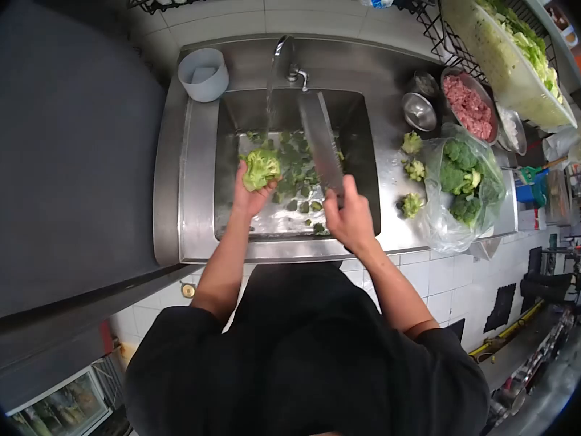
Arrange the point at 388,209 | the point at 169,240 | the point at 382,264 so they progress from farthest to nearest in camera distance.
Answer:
the point at 388,209, the point at 169,240, the point at 382,264

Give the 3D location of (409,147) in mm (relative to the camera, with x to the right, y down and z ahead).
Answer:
(393, -226, 632)

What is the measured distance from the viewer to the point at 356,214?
1.141 ft

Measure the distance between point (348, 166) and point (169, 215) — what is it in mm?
804

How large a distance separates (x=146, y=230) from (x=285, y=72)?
65.8 cm

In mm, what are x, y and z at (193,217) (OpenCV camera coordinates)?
(-292, 0, 628)

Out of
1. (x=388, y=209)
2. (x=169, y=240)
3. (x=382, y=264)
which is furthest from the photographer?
(x=388, y=209)

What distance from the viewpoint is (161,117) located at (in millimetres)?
485

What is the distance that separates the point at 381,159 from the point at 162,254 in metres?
0.717

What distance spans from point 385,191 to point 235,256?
50.2 cm

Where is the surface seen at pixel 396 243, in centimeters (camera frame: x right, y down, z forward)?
(36.4, 8.8, 70.5)

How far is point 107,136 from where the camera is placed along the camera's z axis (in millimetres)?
399

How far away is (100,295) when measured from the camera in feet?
0.946

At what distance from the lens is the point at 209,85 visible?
586mm

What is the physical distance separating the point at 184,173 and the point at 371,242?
0.569m

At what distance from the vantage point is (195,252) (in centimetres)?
62.1

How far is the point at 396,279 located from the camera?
1.211ft

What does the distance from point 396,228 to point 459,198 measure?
26.8cm

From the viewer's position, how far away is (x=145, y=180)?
1.506 feet

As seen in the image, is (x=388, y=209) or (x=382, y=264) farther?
(x=388, y=209)

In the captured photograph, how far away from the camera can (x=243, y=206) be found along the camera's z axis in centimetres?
52.6
